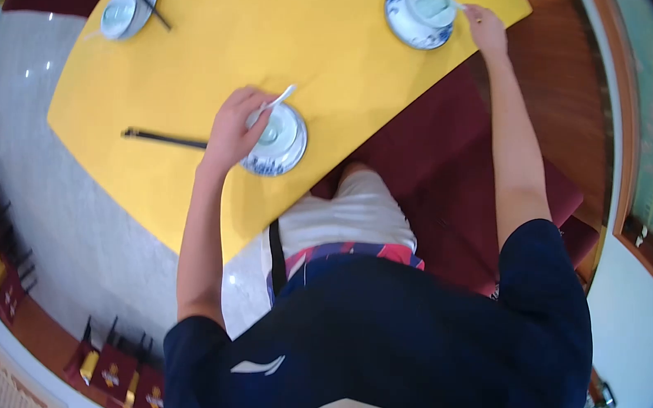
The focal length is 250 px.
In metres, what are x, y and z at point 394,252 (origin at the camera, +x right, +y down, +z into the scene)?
(0.142, 0.101, 0.504)

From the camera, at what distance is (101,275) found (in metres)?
1.384

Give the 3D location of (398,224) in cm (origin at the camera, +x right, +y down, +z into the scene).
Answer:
(18.2, 5.2, 62.4)

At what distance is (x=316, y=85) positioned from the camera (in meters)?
0.475

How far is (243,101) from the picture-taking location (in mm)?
330

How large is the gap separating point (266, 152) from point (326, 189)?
13.80 inches

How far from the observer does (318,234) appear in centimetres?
56.9

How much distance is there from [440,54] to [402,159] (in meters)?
0.458

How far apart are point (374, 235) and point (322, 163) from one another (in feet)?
0.659

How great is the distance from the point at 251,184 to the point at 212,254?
233 millimetres

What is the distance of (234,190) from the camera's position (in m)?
0.567

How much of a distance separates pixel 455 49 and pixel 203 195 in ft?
2.012

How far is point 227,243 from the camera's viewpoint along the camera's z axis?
651 mm

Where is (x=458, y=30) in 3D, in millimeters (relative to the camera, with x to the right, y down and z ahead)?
(317, -417, 435)

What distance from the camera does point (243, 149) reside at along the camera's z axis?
35.3 centimetres

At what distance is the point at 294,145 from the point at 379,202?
0.926 feet

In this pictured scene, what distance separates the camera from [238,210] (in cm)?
59.2

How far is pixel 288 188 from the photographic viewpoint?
0.583m
